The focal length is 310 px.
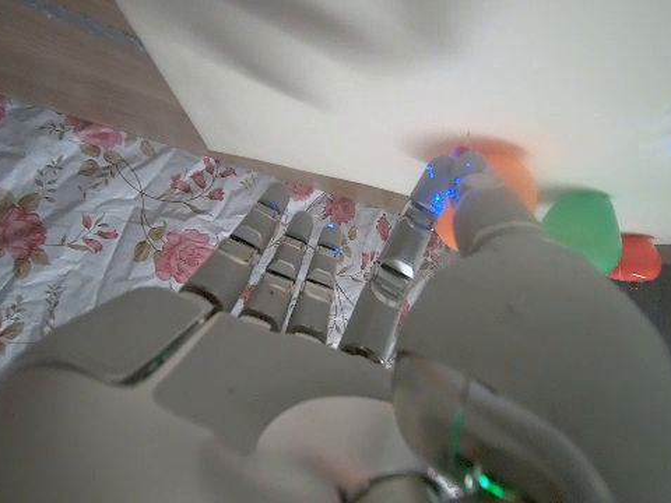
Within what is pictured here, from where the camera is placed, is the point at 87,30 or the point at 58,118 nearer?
the point at 87,30

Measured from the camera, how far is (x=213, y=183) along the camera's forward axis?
1.528 ft

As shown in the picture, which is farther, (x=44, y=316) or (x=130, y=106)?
(x=44, y=316)

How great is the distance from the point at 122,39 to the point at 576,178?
1.132ft

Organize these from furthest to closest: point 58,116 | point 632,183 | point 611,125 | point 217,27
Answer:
point 58,116 > point 632,183 > point 611,125 > point 217,27

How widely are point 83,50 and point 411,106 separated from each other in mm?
235

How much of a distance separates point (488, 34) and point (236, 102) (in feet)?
0.555

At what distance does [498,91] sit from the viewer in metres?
0.168

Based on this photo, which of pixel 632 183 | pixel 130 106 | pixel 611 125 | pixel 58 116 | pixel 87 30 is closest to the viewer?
pixel 611 125

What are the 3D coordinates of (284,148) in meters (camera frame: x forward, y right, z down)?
(0.309, -0.050, -0.092)

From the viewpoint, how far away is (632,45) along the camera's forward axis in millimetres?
126

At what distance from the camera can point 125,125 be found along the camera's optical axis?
1.246 feet

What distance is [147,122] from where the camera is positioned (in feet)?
1.167

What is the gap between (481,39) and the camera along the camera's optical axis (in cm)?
13.6

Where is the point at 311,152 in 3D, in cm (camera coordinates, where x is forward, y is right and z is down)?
(30.8, -2.4, -8.8)

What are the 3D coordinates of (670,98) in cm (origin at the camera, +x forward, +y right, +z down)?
(15.1, 15.6, -6.6)

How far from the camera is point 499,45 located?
13.7 centimetres

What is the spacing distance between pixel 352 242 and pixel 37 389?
20.37 inches

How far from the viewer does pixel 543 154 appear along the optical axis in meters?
0.227

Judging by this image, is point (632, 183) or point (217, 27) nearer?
point (217, 27)

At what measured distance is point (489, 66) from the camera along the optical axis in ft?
0.493

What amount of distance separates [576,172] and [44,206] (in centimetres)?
56.8
